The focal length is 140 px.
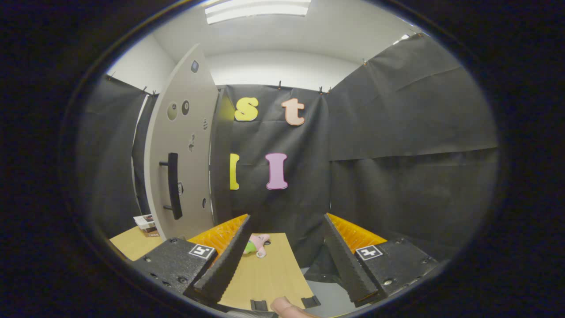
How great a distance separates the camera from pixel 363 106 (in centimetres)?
72.4

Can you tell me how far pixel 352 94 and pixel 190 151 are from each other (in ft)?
3.287

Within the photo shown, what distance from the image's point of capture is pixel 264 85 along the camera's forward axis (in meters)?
1.129

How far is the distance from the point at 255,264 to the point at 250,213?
0.566 metres

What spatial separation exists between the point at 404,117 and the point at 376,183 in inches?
16.84

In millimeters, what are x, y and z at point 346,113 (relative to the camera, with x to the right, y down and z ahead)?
(425, -424, 921)

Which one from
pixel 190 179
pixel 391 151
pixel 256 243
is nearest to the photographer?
pixel 190 179

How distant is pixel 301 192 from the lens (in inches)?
46.96

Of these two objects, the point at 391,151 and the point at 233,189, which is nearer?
the point at 391,151

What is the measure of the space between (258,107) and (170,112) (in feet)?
3.217

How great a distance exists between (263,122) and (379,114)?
864 millimetres

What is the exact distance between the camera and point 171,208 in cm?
20.7

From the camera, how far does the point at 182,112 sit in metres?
0.282

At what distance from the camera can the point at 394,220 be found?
0.514m

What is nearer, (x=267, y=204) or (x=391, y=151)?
(x=391, y=151)

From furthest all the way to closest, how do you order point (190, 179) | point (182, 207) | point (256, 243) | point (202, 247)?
point (256, 243) → point (190, 179) → point (182, 207) → point (202, 247)

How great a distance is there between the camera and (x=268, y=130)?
1.133 metres

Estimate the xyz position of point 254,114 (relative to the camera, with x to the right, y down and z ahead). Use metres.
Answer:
(-0.273, -0.473, 1.106)

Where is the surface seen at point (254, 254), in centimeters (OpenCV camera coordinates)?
(-18.5, 58.7, 66.4)

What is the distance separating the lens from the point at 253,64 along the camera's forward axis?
119.0 centimetres

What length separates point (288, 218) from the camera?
3.849 feet

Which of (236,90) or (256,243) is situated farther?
(236,90)

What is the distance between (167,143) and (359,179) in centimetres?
94.1
